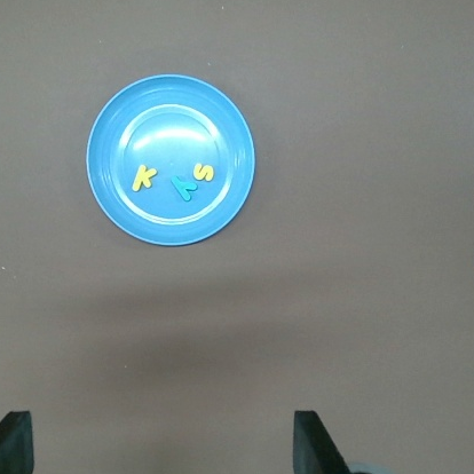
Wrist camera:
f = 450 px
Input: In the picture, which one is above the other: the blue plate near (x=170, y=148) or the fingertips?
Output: the blue plate near (x=170, y=148)
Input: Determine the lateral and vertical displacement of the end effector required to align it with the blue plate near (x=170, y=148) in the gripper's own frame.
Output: left 1.8 cm; up 15.6 cm
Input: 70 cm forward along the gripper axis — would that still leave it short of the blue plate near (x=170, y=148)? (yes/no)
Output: no
